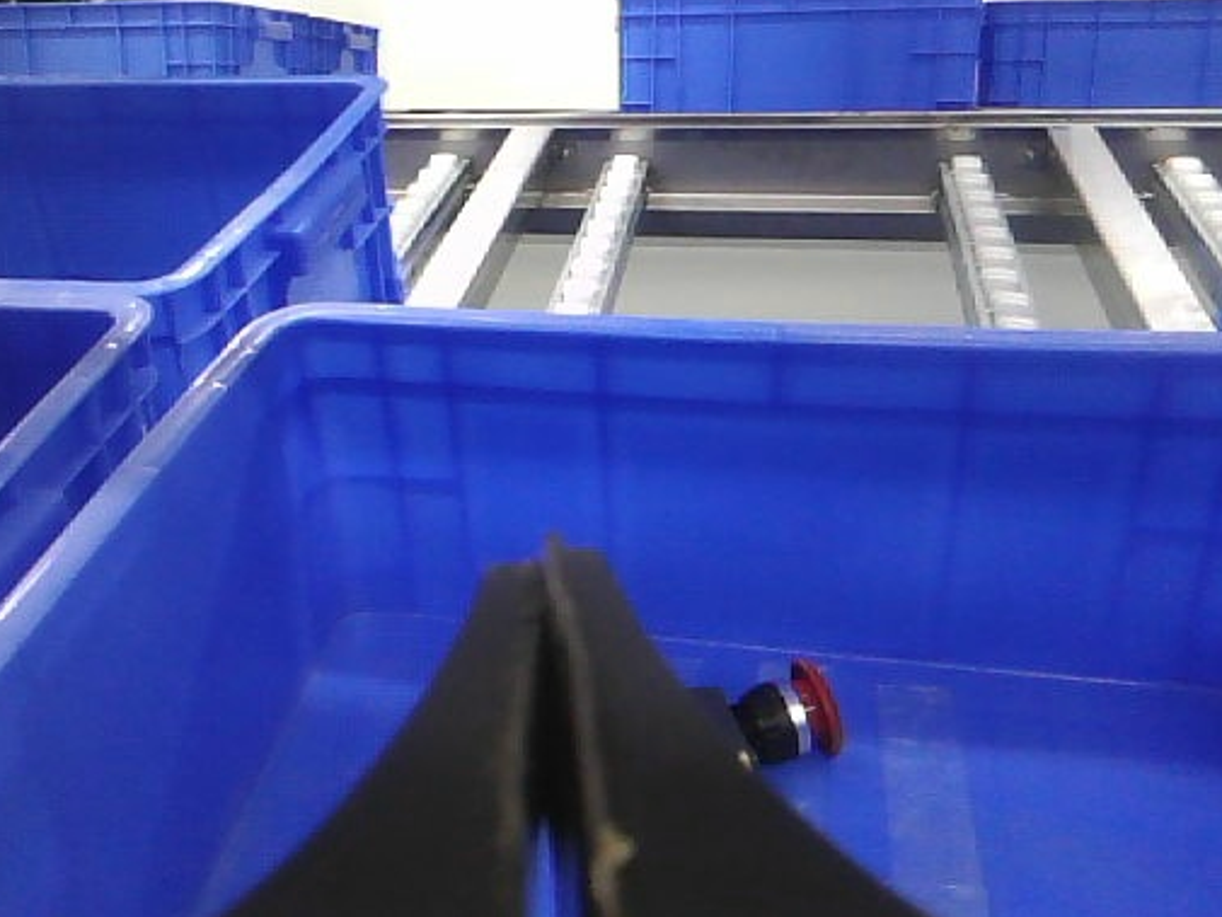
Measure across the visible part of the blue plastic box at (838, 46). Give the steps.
Physical size ≈ 36.5 cm
Edge pixels: (623, 51), (979, 44)
Size in pixels = √((979 − 623)² + (51 − 44)²) = 356 px
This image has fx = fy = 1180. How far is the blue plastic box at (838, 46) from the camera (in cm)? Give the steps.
Distance = focal length × physical size ÷ size in pixels = 1180 × 36.5 ÷ 356 = 121.0 cm
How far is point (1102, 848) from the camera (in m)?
0.411
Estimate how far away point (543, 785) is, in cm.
9.3
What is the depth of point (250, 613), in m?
0.459
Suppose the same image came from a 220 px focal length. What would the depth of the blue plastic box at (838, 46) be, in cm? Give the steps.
Distance = focal length × physical size ÷ size in pixels = 220 × 36.5 ÷ 356 = 22.6 cm
